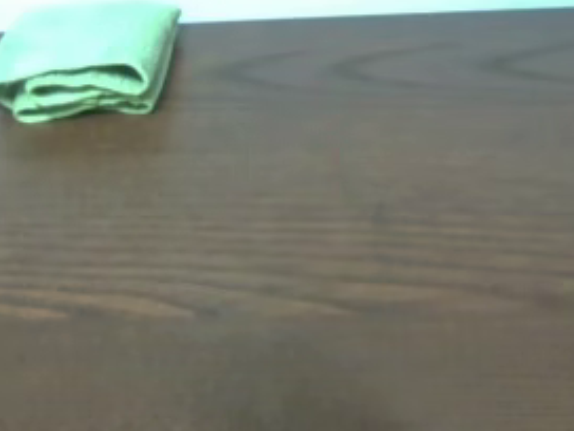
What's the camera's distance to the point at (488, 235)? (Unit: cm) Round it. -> Roughly 37 cm.
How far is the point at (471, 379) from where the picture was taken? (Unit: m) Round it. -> It's roughly 0.29 m from the lens.
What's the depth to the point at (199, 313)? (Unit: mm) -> Depth: 325 mm.
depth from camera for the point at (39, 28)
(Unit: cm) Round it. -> It's 50 cm away.
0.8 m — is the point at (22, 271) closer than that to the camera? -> yep
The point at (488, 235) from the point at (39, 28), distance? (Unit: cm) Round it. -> I'd say 35 cm.
